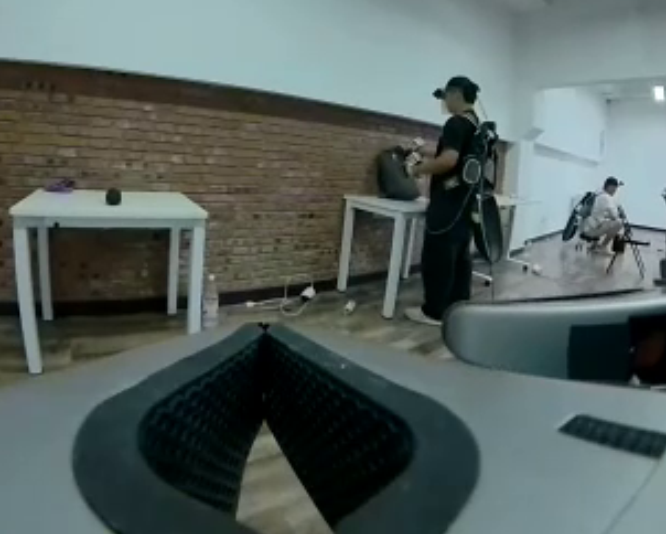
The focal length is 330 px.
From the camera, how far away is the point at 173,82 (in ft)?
5.108

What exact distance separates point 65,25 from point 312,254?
2.197 m

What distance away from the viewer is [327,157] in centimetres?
238.0

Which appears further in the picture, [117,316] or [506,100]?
[506,100]

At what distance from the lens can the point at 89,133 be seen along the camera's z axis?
138.3cm

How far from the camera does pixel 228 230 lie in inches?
82.01

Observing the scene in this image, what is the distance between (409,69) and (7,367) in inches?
129.99

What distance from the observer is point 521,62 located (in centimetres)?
356.5

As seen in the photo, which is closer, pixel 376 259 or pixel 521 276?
pixel 376 259

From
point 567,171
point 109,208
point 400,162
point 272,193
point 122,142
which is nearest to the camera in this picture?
point 109,208

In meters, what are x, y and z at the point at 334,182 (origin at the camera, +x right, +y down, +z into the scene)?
(0.020, -0.629, 2.476)

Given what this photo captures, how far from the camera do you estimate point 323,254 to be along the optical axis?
8.605ft

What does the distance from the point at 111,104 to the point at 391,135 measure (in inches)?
86.17

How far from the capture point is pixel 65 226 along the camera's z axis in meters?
1.046

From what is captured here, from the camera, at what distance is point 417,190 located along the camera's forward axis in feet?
8.808

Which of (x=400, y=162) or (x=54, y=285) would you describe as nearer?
(x=54, y=285)

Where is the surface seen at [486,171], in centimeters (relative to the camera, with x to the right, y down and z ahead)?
(102.8, -57.9, 211.8)

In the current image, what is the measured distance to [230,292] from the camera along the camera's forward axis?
7.357ft

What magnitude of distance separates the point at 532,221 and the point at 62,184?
17.926 ft

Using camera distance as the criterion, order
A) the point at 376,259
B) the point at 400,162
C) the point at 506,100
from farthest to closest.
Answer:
the point at 506,100, the point at 376,259, the point at 400,162

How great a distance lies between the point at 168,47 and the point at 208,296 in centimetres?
145.9

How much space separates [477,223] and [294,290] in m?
1.353

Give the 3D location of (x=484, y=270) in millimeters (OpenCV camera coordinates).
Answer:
(1652, 88, 3726)
